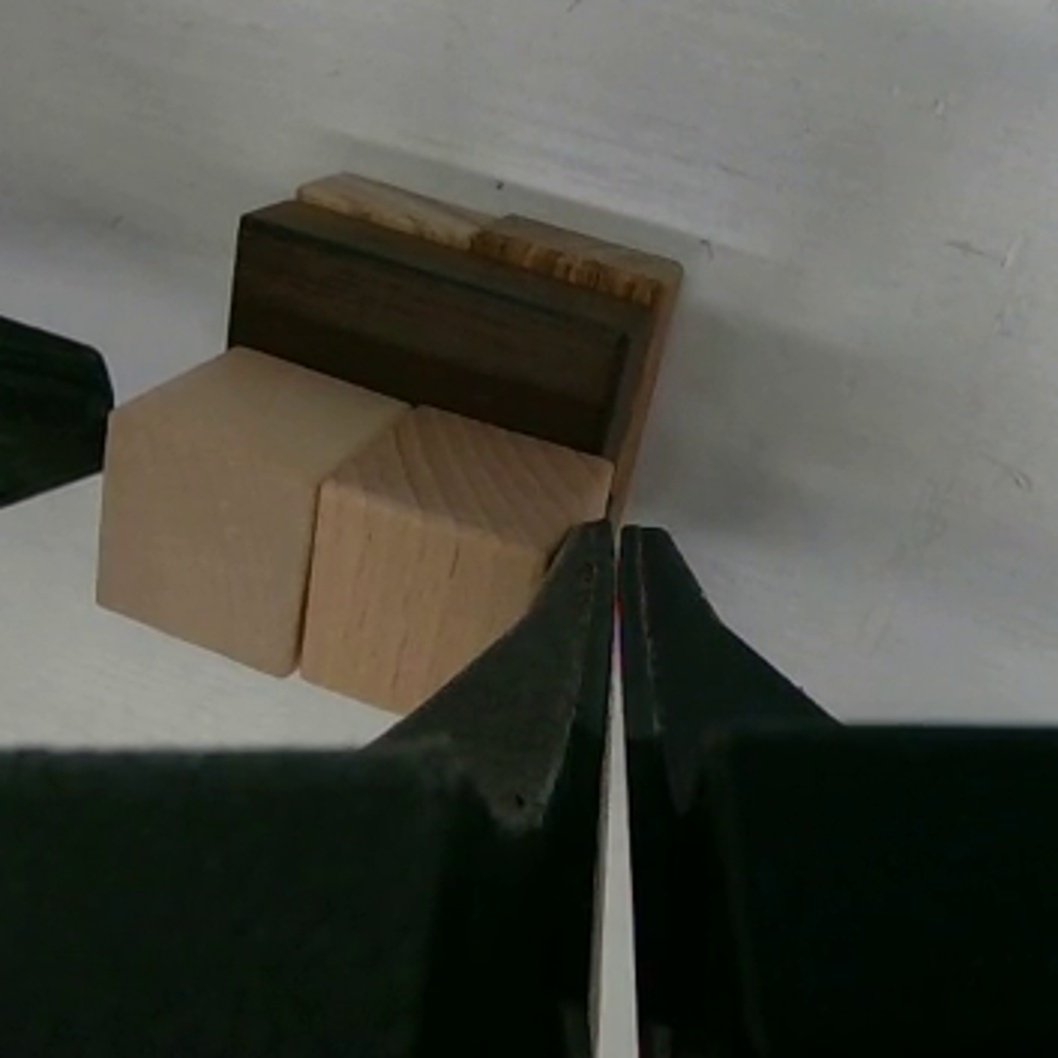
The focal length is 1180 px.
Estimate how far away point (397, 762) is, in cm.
3.5
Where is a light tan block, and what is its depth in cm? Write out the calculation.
Location: (223, 454)
Edges: (168, 630), (280, 362)
Span in pixels = sqrt((280 - 168)^2 + (630 - 362)^2) = 290 px
True span ≈ 3.9 cm
Distance = focal length * true span / span in pixels = 1180 * 3.9 / 290 = 15.9 cm
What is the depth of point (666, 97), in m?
0.17
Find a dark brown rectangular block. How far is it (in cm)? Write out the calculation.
Location: (415, 319)
Edges: (237, 267), (639, 386)
Span in pixels = sqrt((639 - 237)^2 + (386 - 267)^2) = 419 px
True span ≈ 6.0 cm
Distance = focal length * true span / span in pixels = 1180 * 6.0 / 419 = 16.9 cm
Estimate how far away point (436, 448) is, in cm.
15.6
